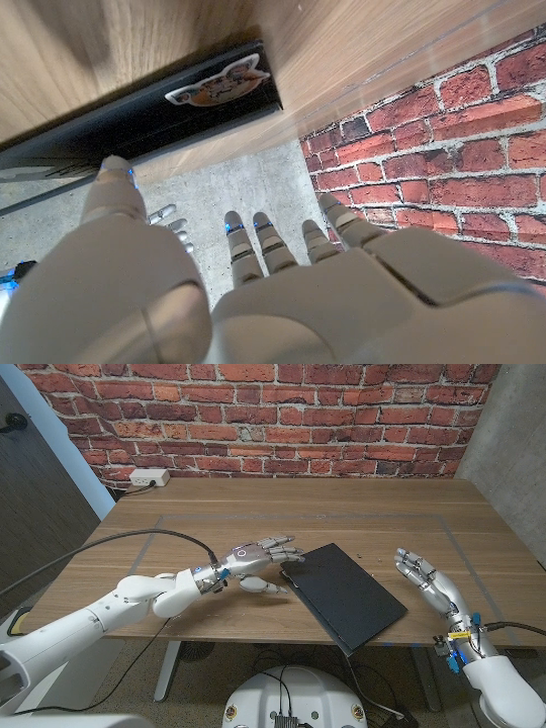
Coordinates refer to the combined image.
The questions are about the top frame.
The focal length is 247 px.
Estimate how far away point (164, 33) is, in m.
0.13
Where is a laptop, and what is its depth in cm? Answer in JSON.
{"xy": [128, 122], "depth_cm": 20.6}
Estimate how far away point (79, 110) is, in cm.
17.9
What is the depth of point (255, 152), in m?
0.99
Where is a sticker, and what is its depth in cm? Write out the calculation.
Location: (219, 82)
Endpoints: (183, 105), (258, 69)
Apparent size = √((258 − 183)² + (105 − 69)²) = 83 px
Real size ≈ 6.8 cm
Depth = focal length × real size ÷ apparent size = 247 × 6.8 ÷ 83 = 20.2 cm
